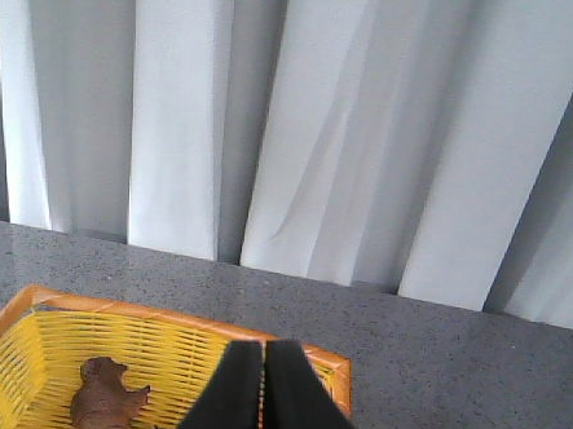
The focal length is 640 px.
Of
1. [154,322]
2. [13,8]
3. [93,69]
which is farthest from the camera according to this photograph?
[93,69]

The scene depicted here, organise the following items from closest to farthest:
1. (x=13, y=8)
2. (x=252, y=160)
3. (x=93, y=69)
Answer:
(x=13, y=8)
(x=93, y=69)
(x=252, y=160)

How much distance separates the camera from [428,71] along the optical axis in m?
0.610

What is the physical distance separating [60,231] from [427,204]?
0.409 meters

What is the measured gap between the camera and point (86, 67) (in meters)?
0.633

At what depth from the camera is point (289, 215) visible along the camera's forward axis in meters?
0.675

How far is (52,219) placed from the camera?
707 mm

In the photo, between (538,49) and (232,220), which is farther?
(232,220)

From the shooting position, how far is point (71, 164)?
2.257 feet

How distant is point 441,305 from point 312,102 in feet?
0.947

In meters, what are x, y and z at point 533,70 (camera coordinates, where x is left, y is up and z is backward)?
(-0.212, 0.124, -0.565)

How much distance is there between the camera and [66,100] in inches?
25.41

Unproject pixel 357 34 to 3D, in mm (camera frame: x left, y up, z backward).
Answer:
(-60, 154, -553)

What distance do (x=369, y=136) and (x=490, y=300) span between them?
0.259 m

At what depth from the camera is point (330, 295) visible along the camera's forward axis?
27.97 inches

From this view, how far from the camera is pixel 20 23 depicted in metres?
0.581

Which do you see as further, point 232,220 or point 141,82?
point 232,220

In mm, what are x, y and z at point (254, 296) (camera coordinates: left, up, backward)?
(35, -89, -686)

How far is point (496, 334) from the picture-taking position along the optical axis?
27.79 inches

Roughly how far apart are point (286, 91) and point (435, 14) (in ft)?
0.480

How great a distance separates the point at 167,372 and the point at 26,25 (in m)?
0.338

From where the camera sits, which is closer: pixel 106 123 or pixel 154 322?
pixel 154 322

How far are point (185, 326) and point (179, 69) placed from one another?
239 millimetres
